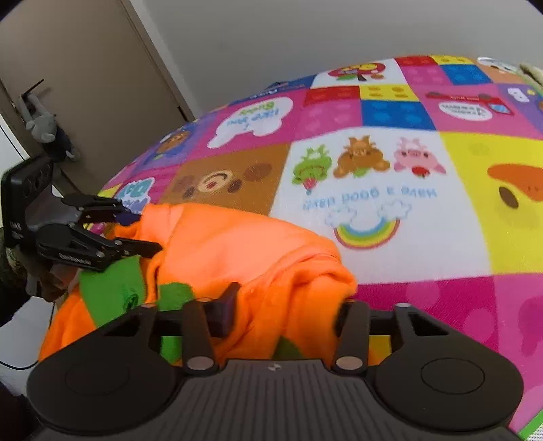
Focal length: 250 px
sensor-to-spot at [68, 167] distance: 84.7 cm.
the spot at [300, 17] vs the spot at [414, 251] closest: The spot at [414, 251].
depth at the spot at [393, 260]: 17.3 cm.
depth order the spot at [102, 186] vs the spot at [72, 245] - farther: The spot at [102, 186].
the spot at [374, 321] distance from lens: 8.7 cm.
